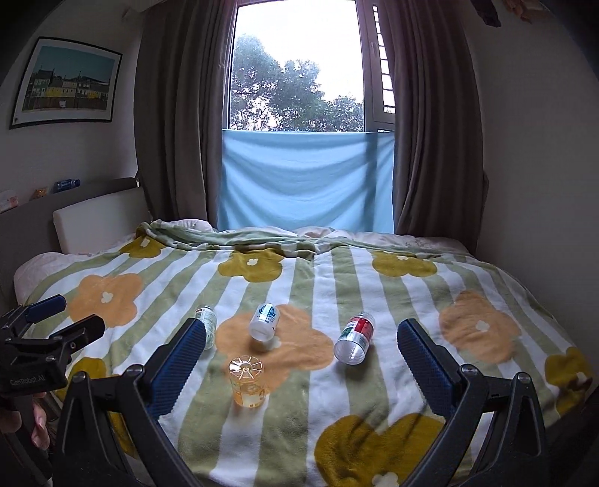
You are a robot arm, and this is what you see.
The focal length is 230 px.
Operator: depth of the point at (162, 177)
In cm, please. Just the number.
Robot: 114.4
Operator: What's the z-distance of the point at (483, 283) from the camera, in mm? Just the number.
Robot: 576
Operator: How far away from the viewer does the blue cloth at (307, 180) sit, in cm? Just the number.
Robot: 129.0
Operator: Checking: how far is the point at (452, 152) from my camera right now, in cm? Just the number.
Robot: 97.2
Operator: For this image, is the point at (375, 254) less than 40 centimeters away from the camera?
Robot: No.
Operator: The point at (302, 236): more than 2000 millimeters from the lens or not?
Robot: No.
